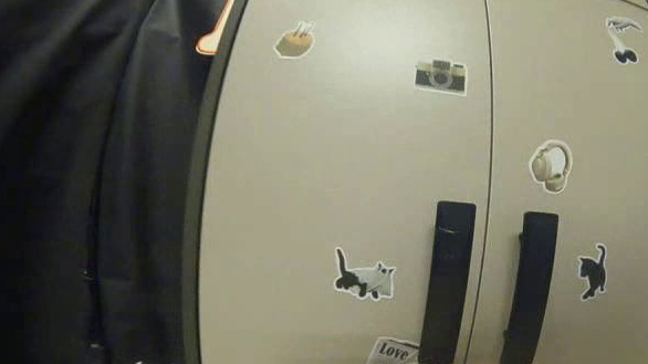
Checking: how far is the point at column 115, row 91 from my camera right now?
68.8 centimeters

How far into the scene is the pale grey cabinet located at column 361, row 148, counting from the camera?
28.8 centimeters

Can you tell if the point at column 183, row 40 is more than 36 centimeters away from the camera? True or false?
True

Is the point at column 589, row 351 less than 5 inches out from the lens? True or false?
False

